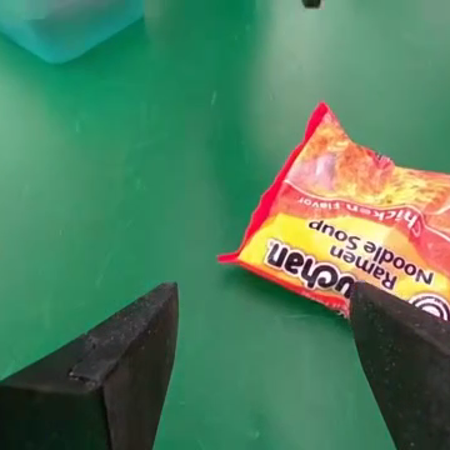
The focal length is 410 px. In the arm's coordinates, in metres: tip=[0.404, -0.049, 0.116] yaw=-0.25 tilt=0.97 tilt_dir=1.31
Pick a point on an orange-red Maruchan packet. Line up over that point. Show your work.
Orange-red Maruchan packet: at (363, 219)
Spot straight below the gripper: (245, 400)
Gap right in the picture ≈ 0.063 m
Gap up in the picture ≈ 0.082 m
Picture right, in the arm's axes = (cos(yaw), sin(yaw)) = (cos(-0.25), sin(-0.25)) = (0.969, -0.247)
Picture up, in the arm's axes = (-sin(yaw), cos(yaw)) = (0.247, 0.969)
Move = gap right * picture right + gap up * picture up = 0.063 * (0.969, -0.247) + 0.082 * (0.247, 0.969) = (0.081, 0.064) m
New position = tip + move = (0.404, -0.049) + (0.081, 0.064) = (0.485, 0.015) m
Distance to move = sqrt(0.081^2 + 0.064^2) = 0.103 m
Already lined up (within 0.02 m)? 0.103 >= 0.02, so no
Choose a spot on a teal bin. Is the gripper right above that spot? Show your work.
Teal bin: at (56, 26)
Spot straight below the gripper: (245, 400)
Gap right in the picture ≈ -0.146 m
Gap up in the picture ≈ 0.268 m
Picture right, in the arm's axes = (cos(yaw), sin(yaw)) = (cos(-0.25), sin(-0.25)) = (0.969, -0.247)
Picture up, in the arm's axes = (-sin(yaw), cos(yaw)) = (0.247, 0.969)
Move = gap right * picture right + gap up * picture up = -0.146 * (0.969, -0.247) + 0.268 * (0.247, 0.969) = (-0.075, 0.296) m
New position = tip + move = (0.404, -0.049) + (-0.075, 0.296) = (0.329, 0.247) m
Distance to move = sqrt((-0.075)^2 + 0.296^2) = 0.305 m
Lined up (within 0.02 m)? 0.305 >= 0.02, so no
